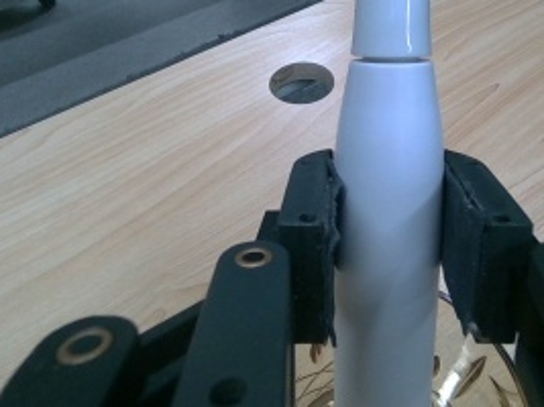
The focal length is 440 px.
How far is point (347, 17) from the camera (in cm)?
39.6
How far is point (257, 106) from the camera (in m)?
0.32
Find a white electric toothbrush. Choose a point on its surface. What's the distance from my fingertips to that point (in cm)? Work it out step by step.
Where the fingertips would meet: at (378, 192), depth ≈ 11.4 cm
White electric toothbrush: at (390, 133), depth ≈ 8.9 cm
Forward = object depth − fingertip depth = 8.9 − 11.4 = -2.5 cm
Right of the fingertips ≈ 0.0 cm
Down from the fingertips ≈ -1.3 cm
Total distance = √(forward² + right² + down²) = √((-2.5)² + 0.0² + (-1.3)²) = 2.8 cm
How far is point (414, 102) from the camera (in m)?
0.09
